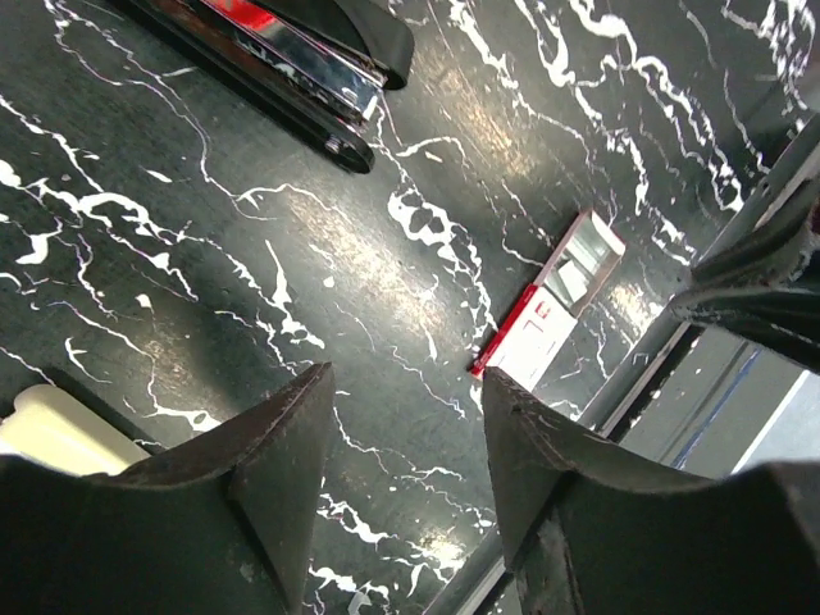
Please say distance from gripper finger tip until the stapler. Measure in millimeters. A rough figure will do. Use a full sentence.
The stapler sits 162 mm from the gripper's fingertips.
